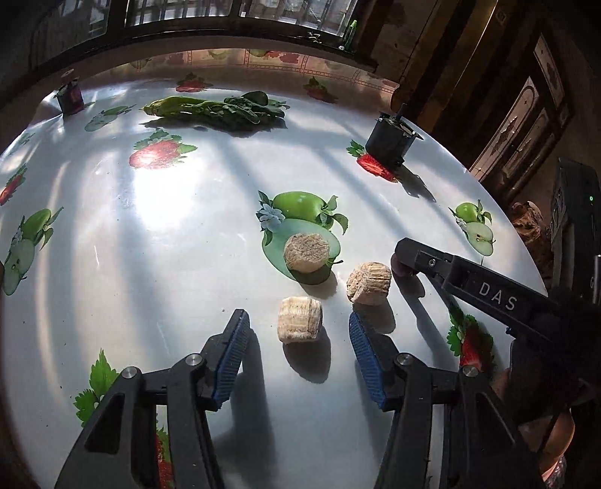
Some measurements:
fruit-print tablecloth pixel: x=113, y=233
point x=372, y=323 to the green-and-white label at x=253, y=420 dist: no green-and-white label in view
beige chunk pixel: x=299, y=319
